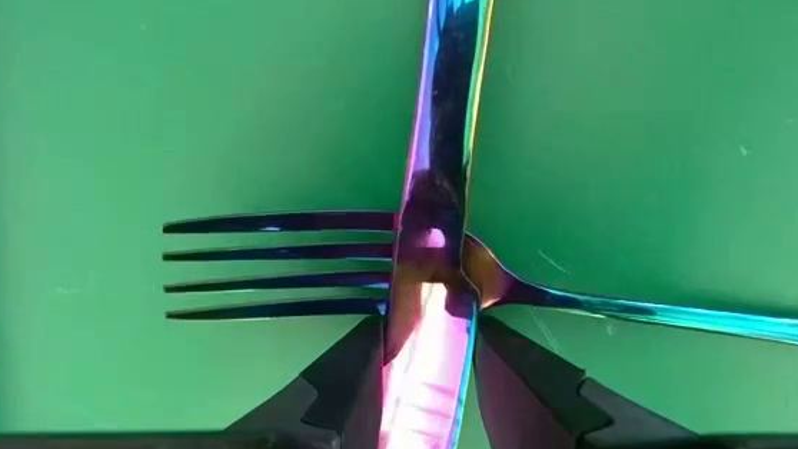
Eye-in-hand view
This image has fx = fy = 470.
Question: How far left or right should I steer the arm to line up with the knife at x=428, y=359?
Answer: 0.3 centimeters to the left.

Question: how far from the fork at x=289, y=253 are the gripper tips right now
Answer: About 4.0 centimeters.

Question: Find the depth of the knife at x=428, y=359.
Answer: About 10.0 centimeters.

